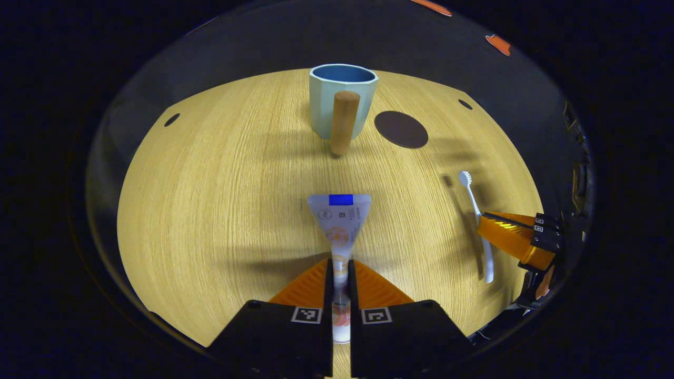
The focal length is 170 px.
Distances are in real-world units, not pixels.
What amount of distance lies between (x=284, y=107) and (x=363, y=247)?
0.29 metres

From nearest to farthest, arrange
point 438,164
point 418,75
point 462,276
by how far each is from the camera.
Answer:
point 462,276, point 438,164, point 418,75

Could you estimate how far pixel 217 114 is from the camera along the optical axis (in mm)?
256

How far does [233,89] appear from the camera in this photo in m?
0.30

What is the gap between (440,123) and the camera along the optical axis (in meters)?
0.28

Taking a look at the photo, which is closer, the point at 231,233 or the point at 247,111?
the point at 231,233

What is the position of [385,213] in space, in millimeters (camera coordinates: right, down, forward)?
(57, 26, 189)

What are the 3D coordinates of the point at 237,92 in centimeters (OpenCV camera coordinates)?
(-24.9, -28.9, 29.3)

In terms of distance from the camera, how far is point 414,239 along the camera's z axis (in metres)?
0.18

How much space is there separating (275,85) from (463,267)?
1.773 feet

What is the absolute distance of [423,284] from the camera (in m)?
0.16

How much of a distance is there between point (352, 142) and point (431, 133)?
0.16 m

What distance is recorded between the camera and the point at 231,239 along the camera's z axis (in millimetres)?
162

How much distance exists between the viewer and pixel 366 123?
0.25 meters

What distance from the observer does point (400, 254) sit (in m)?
0.17

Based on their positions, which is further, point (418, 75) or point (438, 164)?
point (418, 75)

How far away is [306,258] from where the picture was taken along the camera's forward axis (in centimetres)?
16.2

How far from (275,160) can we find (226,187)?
3.07 inches

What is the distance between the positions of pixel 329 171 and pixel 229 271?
0.19m

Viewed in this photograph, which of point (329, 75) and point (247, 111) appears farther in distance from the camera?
point (247, 111)

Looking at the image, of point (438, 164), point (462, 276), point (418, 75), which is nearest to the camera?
point (462, 276)

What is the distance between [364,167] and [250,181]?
14.8cm

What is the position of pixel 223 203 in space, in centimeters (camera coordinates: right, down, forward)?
(-14.3, 1.4, 17.9)
